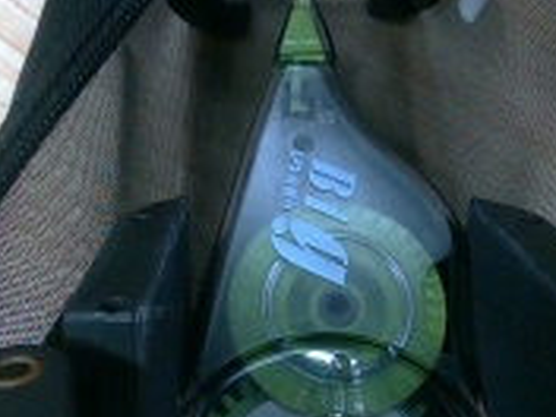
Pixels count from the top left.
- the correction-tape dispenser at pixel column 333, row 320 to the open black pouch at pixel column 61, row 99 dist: 1.6 inches
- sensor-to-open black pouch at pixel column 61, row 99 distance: 3.0 inches
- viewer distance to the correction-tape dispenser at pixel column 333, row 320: 3.2 inches
